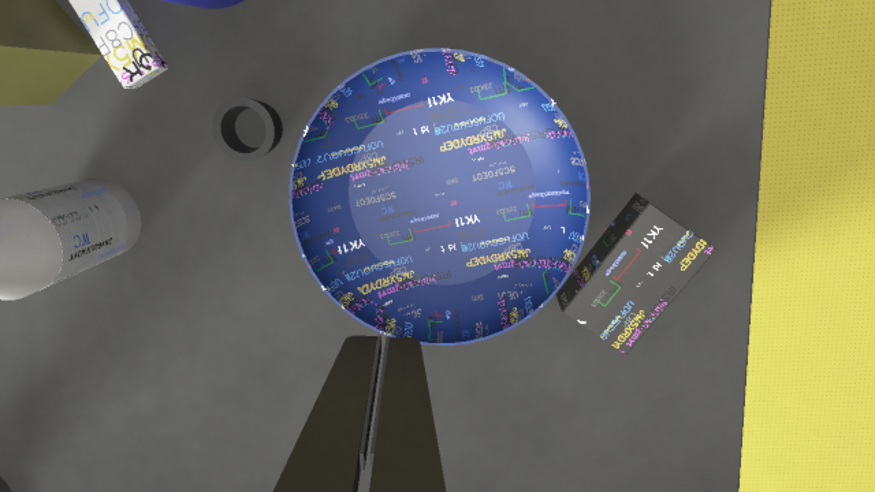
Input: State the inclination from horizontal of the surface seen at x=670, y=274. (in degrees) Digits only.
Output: 0
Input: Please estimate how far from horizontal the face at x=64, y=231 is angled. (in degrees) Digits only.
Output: 90
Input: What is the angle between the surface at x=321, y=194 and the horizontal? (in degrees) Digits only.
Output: 44
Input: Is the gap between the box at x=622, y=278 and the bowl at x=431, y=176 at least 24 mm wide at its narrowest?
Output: no
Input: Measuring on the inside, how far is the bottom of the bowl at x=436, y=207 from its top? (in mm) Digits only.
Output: 34
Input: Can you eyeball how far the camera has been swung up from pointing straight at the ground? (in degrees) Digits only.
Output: 16
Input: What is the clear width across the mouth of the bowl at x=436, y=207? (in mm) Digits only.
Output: 162
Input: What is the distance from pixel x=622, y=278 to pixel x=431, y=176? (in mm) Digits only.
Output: 126
